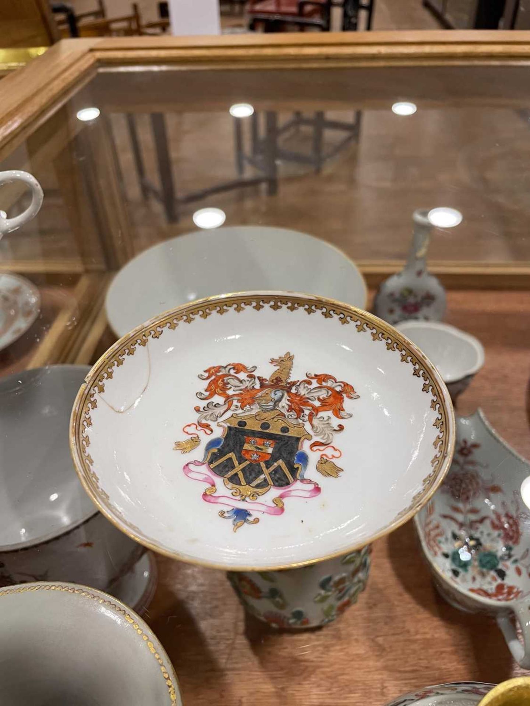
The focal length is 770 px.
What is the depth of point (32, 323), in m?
0.444
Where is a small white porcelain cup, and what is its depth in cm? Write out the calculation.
Position in the image: (447, 352)
Edges: (403, 321), (473, 375)
Size in the image = √((473 − 403)² + (375 − 321)²) = 88 px
Physical size ≈ 5.6 cm
Depth = focal length × physical size / size in the image = 770 × 5.6 / 88 = 49.0 cm
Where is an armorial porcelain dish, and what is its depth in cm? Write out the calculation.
Position in the image: (262, 431)
Edges: (73, 439), (451, 422)
Size in the image = √((451 − 73)² + (439 − 422)²) = 378 px
Physical size ≈ 15.2 cm
Depth = focal length × physical size / size in the image = 770 × 15.2 / 378 = 31.0 cm
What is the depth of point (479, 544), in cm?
39.2
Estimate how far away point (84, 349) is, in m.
0.441
